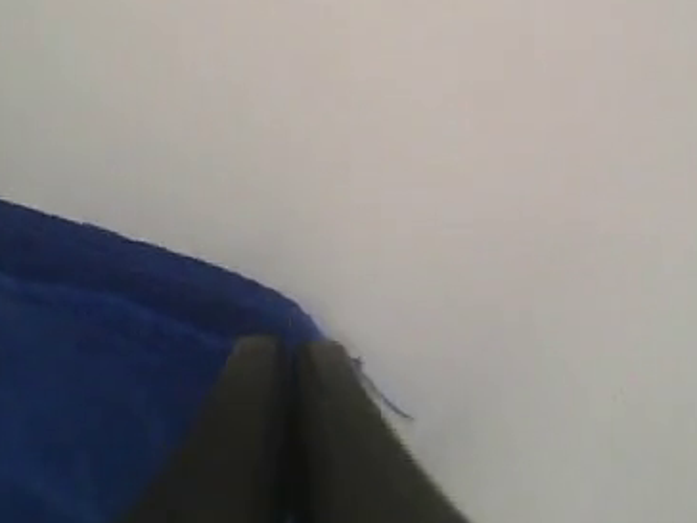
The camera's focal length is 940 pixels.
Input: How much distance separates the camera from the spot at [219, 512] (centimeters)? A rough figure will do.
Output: Roughly 8 cm.
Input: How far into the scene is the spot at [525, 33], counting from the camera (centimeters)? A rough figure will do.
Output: Roughly 21 cm.
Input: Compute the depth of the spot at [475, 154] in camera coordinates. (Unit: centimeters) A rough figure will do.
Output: Roughly 20 cm.
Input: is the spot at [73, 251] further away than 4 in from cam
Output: Yes.
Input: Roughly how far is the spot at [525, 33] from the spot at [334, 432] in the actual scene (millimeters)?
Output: Roughly 137 mm.
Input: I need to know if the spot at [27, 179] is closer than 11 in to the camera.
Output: Yes.
